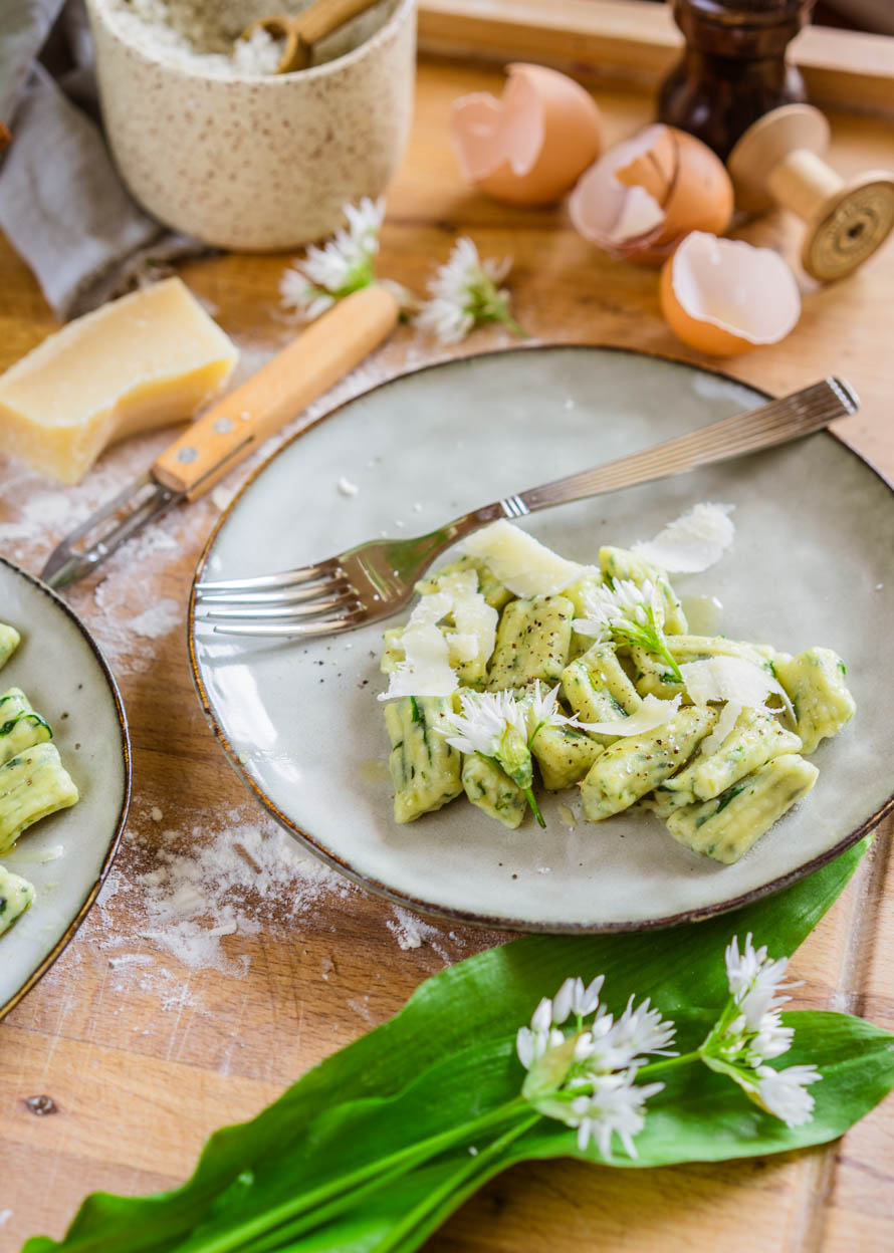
the knife with wooden handle at pixel 231,429 camera depth: 0.554 metres.
the silver fork at pixel 402,562 depth estimate: 0.512 metres.
range to the eggshell half at pixel 652,195: 0.591 metres.
farther from viewpoint the spot at 743,558 vs the spot at 63,142: The spot at 63,142.
depth reading for the fork handle at pixel 686,453: 0.526 metres.
straight-line distance the silver fork at pixel 402,562 to the eggshell half at pixel 652,195: 0.163 metres.
